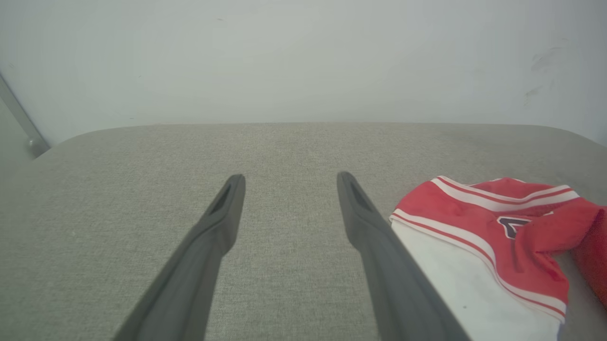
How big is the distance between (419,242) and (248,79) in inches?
20.00

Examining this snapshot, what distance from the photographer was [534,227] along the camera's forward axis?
0.683 ft

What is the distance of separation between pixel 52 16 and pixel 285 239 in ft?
2.22

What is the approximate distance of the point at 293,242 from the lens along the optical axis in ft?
0.74

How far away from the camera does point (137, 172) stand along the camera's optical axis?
1.013ft

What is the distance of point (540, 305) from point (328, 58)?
541mm

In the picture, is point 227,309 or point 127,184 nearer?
point 227,309

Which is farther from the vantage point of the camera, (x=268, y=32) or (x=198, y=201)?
(x=268, y=32)

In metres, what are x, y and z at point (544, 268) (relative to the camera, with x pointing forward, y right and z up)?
(0.192, 0.214, -0.092)

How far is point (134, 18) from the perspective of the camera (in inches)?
18.65

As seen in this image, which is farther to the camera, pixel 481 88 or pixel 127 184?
pixel 481 88

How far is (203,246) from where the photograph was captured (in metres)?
0.07

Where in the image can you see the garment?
(493,237)

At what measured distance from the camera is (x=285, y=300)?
188mm

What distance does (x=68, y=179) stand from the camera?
0.30 meters

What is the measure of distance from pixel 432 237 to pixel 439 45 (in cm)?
53.5

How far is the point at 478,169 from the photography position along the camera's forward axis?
0.33 m

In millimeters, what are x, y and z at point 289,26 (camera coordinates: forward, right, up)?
(507, -26, 302)
